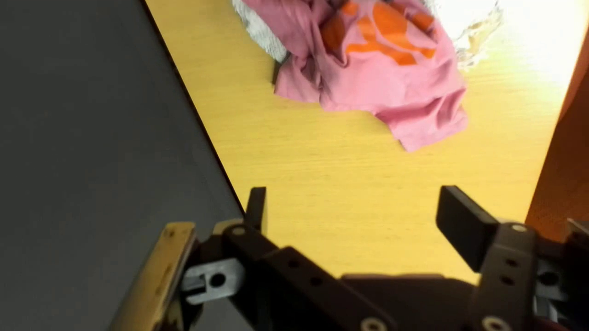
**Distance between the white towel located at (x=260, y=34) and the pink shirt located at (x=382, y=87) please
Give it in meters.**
0.155

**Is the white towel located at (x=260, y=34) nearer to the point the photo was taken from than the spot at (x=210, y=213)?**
yes

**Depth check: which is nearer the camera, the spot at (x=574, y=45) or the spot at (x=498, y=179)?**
spot at (x=574, y=45)

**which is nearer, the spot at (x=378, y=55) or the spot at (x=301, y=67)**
spot at (x=378, y=55)

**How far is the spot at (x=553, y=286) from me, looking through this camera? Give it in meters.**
0.109

